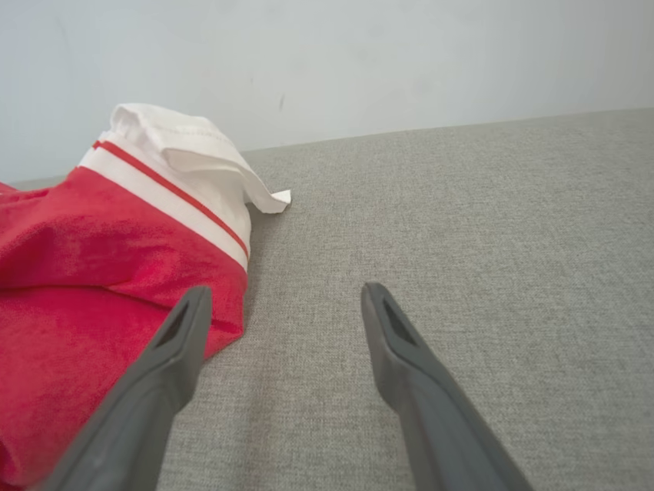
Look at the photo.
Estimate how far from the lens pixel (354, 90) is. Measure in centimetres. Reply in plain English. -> Approximately 50.7 centimeters.
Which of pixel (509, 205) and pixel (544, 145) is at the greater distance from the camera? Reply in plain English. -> Looks like pixel (544, 145).
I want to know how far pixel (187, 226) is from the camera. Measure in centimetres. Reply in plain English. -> About 16.3 centimeters.
